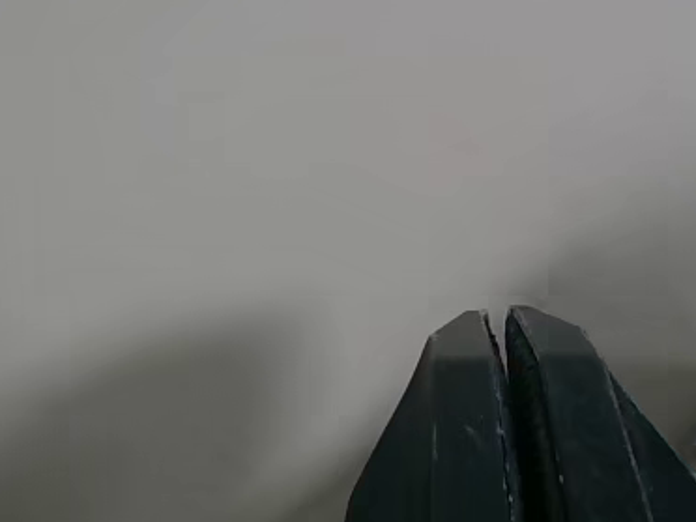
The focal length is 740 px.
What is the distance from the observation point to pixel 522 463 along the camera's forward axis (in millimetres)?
69

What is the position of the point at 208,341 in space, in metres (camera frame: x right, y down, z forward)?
(-0.024, 0.014, 0.132)

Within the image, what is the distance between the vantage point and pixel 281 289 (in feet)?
0.458

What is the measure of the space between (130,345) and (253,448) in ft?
0.089

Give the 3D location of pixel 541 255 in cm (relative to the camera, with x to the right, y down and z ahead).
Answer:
(4.2, -0.1, 15.7)

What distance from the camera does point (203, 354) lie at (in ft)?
0.428

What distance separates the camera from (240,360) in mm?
131

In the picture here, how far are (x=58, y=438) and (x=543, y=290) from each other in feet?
0.311

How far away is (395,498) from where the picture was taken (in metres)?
0.064

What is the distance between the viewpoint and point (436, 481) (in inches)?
2.50

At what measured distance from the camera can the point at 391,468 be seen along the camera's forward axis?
0.220 feet

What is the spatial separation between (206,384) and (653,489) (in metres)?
0.083

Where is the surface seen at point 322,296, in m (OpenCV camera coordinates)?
(-0.004, 0.007, 0.141)

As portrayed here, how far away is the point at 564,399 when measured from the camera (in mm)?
69

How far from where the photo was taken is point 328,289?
142 millimetres
